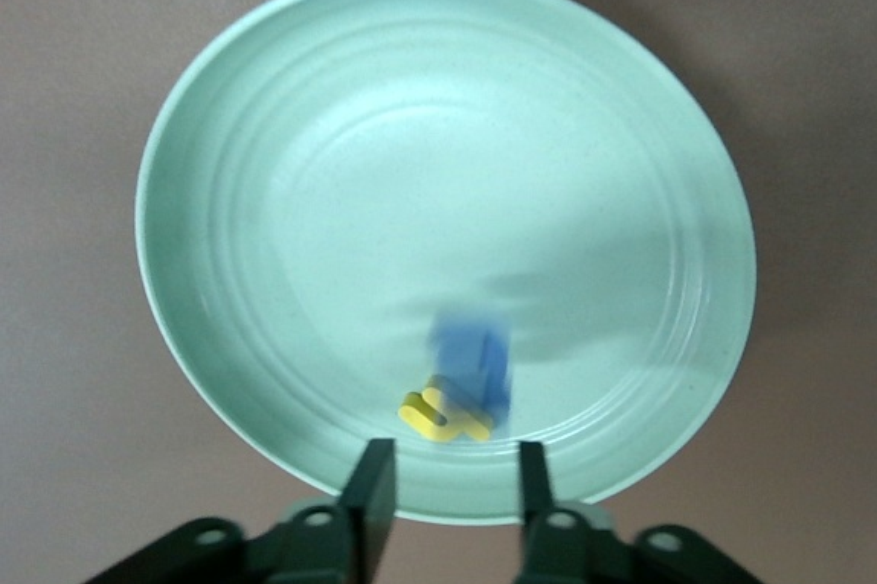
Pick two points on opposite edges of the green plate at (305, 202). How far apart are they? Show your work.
Actual size: about 19.3 cm
Edge pixels: (147, 148), (745, 340)
Apparent size = sqrt((745 - 147)^2 + (340 - 148)^2) = 628 px
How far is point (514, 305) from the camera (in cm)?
21.2
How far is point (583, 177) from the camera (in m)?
0.188
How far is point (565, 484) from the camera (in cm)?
22.8
